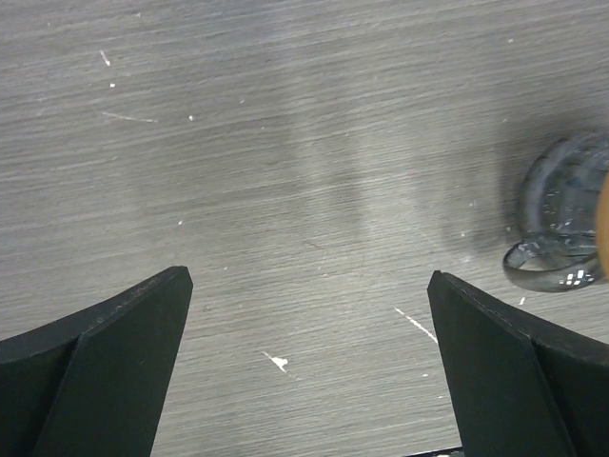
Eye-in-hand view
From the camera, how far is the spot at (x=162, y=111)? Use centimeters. About 28.2cm.
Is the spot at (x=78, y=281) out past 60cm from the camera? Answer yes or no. No.
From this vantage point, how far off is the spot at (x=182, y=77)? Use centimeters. About 27.9cm.
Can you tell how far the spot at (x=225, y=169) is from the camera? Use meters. About 0.289m.
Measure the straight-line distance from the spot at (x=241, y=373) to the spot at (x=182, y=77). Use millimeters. About 218mm.
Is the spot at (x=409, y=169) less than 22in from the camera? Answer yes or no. Yes.
